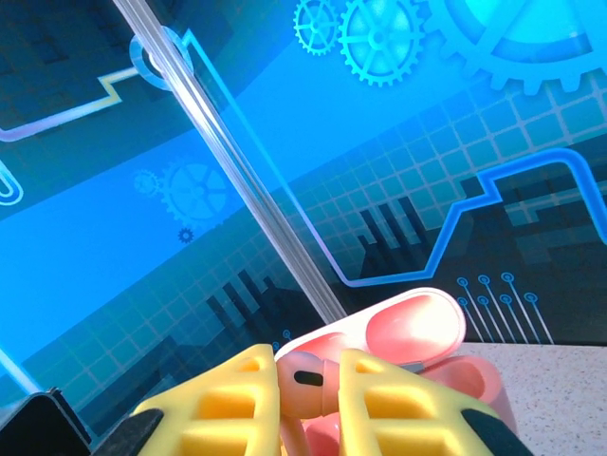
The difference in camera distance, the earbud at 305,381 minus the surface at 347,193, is -58.9 cm.
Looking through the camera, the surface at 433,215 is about 58.2 cm away.
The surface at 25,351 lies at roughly 54.0 cm from the camera.
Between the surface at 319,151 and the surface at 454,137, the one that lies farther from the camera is the surface at 319,151.
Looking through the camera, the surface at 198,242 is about 73.2 cm away.
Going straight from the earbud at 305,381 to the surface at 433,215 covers 54.0 cm.
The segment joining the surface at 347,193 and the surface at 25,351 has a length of 56.3 cm.
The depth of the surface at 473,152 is 49.3 cm.
